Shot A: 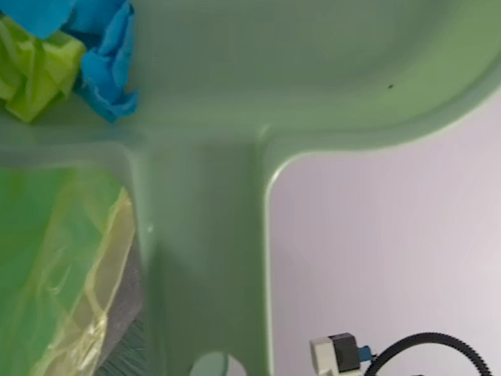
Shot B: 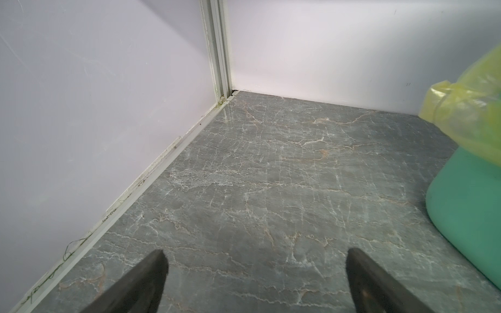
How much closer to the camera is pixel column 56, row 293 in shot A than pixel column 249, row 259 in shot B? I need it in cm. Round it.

6 cm.

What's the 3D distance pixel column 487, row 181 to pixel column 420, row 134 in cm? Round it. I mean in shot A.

~75 cm.

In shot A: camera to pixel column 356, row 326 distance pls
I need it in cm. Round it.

~79 cm.

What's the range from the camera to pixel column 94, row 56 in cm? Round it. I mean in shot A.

~10 cm.

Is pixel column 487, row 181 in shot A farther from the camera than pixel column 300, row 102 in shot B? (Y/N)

Y.

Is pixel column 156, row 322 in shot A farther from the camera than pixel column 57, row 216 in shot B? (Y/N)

N.

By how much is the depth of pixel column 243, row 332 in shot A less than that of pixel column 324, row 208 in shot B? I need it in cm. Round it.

13 cm.

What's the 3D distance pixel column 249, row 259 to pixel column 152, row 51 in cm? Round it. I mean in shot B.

~32 cm.

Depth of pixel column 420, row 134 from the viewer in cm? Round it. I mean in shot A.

~8 cm.

